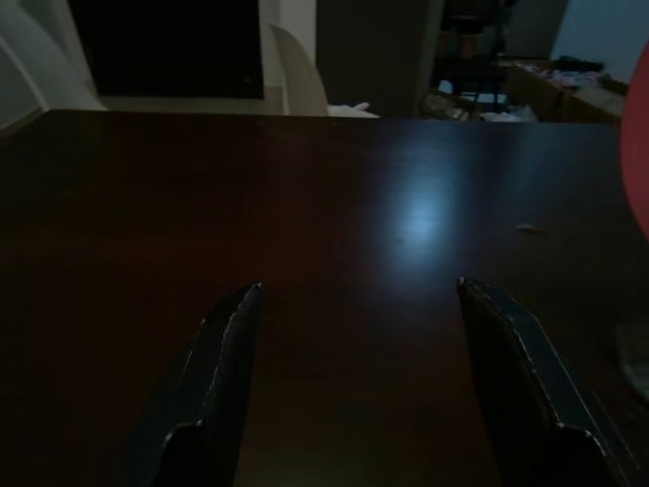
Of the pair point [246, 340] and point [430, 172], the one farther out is point [430, 172].
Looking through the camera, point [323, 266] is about 11 in away.
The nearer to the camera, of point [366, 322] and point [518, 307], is point [518, 307].
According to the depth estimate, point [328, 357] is 9 in from the camera.
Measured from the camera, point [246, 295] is 4 in away.
